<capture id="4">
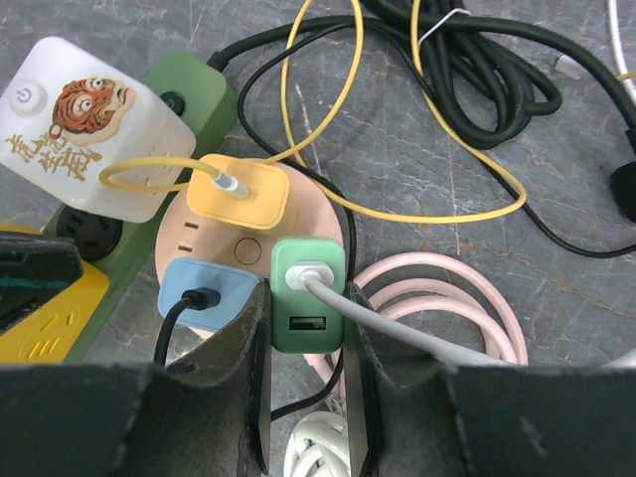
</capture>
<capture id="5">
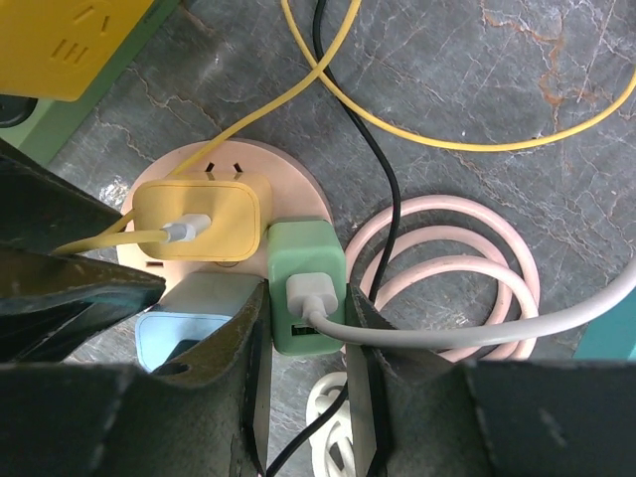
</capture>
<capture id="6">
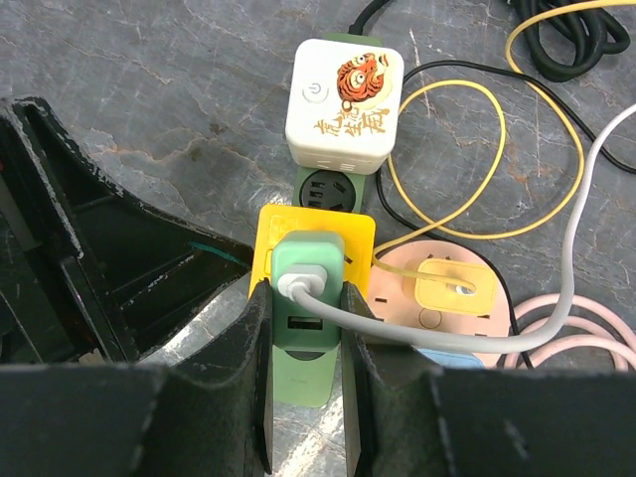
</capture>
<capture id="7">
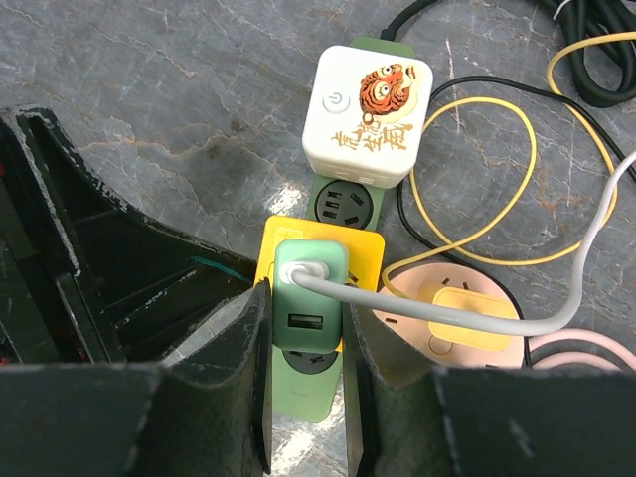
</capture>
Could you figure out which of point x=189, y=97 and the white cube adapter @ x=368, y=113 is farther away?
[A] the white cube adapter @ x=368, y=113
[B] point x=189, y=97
B
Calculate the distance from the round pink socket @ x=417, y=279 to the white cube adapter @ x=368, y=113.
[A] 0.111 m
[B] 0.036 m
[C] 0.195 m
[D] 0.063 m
A
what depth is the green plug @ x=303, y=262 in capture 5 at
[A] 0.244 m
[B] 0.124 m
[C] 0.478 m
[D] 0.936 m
B
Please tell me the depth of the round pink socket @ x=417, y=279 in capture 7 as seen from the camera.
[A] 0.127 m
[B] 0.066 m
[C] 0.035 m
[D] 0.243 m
D
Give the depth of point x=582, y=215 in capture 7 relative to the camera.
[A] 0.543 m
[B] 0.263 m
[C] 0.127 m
B
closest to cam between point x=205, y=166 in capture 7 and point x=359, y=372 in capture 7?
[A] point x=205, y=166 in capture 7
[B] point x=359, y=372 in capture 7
B
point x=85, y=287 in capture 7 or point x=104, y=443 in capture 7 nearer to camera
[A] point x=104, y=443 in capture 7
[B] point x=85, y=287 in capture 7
A
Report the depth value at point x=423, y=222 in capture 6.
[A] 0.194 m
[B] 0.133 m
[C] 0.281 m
C
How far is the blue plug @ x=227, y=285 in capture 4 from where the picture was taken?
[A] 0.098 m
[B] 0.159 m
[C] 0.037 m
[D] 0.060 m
B
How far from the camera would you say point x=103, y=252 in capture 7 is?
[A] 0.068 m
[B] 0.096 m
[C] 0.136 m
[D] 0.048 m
C
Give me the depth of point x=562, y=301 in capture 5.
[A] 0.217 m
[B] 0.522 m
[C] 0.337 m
A
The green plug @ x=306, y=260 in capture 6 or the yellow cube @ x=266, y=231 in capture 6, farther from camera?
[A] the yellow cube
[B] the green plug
A
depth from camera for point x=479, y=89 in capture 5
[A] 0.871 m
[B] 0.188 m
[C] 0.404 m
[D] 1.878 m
B
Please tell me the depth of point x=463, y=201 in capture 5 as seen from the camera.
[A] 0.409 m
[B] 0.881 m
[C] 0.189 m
C
